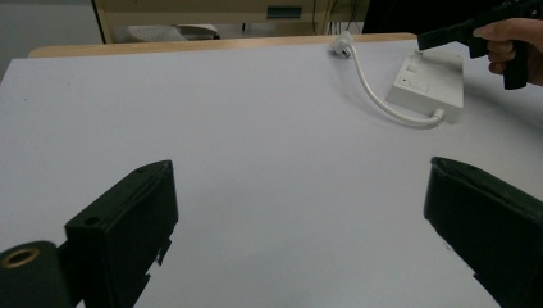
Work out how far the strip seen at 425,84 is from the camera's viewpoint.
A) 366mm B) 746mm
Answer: A
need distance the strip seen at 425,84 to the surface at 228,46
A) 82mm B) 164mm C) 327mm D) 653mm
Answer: C
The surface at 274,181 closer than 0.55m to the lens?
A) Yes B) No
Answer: A
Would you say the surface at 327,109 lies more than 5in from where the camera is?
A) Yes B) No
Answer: A
